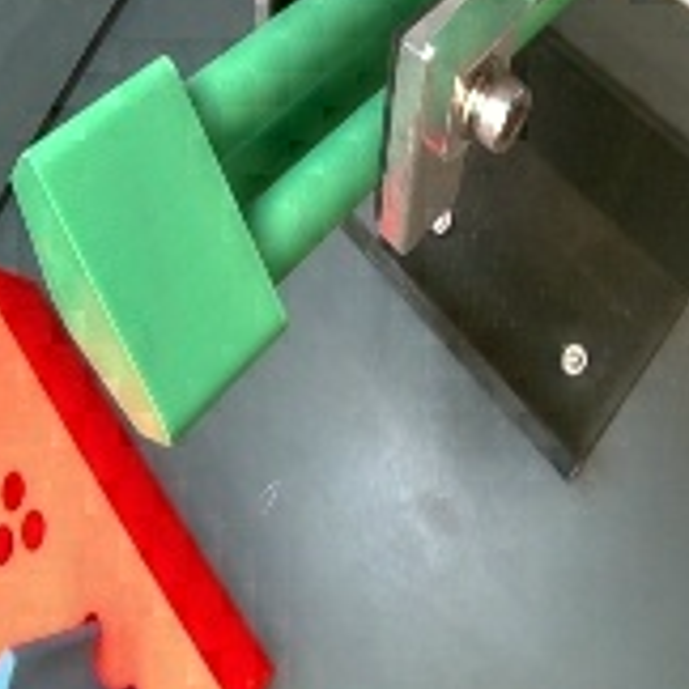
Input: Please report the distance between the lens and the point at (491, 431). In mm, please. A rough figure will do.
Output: Depth: 307 mm.
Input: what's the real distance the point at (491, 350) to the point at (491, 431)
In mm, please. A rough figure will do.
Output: 28 mm
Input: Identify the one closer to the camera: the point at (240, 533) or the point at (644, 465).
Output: The closer one is the point at (644, 465).
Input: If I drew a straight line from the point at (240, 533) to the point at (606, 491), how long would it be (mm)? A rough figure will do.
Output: Straight line: 173 mm.
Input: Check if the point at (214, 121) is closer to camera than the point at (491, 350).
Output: yep
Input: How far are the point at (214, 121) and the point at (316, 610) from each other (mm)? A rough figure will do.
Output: About 239 mm apart.
